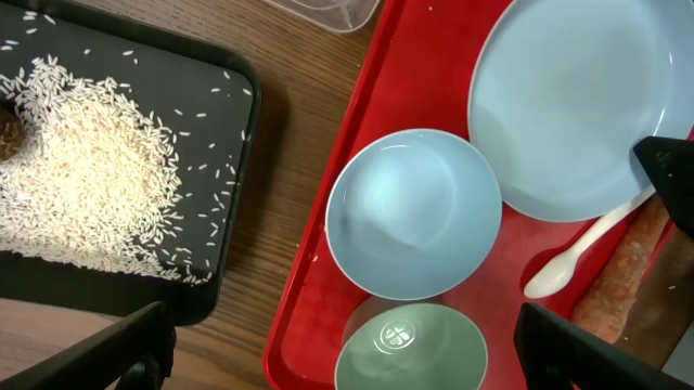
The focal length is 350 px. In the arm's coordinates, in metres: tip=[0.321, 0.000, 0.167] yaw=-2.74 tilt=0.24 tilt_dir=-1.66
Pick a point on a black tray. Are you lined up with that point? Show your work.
Black tray: pixel (37, 281)
Going straight down, the gripper lands at: (320, 188)
Error right in the image ≈ -0.198 m
Error up in the image ≈ -0.062 m
Image right, in the arm's axes = (cos(yaw), sin(yaw)) = (cos(-2.74), sin(-2.74)) = (-0.920, -0.391)
Image up, in the arm's axes = (-sin(yaw), cos(yaw)) = (0.391, -0.920)
Move = error right · image right + error up · image up = -0.198 · (-0.920, -0.391) + (-0.062) · (0.391, -0.920) = (0.158, 0.134) m
Goal = tip + move = (0.321, 0.000) + (0.158, 0.134) = (0.479, 0.134) m
Distance to move = √(0.158² + 0.134²) = 0.207 m
Lined up (within 0.02 m)? 0.207 ≥ 0.02, so no
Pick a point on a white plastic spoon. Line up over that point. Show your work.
White plastic spoon: pixel (550, 280)
Going straight down, the gripper lands at: (320, 188)
Error right in the image ≈ 0.200 m
Error up in the image ≈ -0.087 m
Image right, in the arm's axes = (cos(yaw), sin(yaw)) = (cos(-2.74), sin(-2.74)) = (-0.920, -0.391)
Image up, in the arm's axes = (-sin(yaw), cos(yaw)) = (0.391, -0.920)
Move = error right · image right + error up · image up = 0.200 · (-0.920, -0.391) + (-0.087) · (0.391, -0.920) = (-0.218, 0.002) m
Goal = tip + move = (0.321, 0.000) + (-0.218, 0.002) = (0.103, 0.002) m
Distance to move = √((-0.218)² + 0.002²) = 0.218 m
Lined up before the move (within 0.02 m)? 0.218 ≥ 0.02, so no
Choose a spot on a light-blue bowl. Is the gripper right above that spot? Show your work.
Light-blue bowl: pixel (413, 215)
Going straight down, the gripper lands at: (320, 188)
Error right in the image ≈ 0.074 m
Error up in the image ≈ -0.025 m
Image right, in the arm's axes = (cos(yaw), sin(yaw)) = (cos(-2.74), sin(-2.74)) = (-0.920, -0.391)
Image up, in the arm's axes = (-sin(yaw), cos(yaw)) = (0.391, -0.920)
Move = error right · image right + error up · image up = 0.074 · (-0.920, -0.391) + (-0.025) · (0.391, -0.920) = (-0.078, -0.006) m
Goal = tip + move = (0.321, 0.000) + (-0.078, -0.006) = (0.243, -0.006) m
Distance to move = √((-0.078)² + (-0.006)²) = 0.078 m
Lined up (within 0.02 m)? 0.078 ≥ 0.02, so no
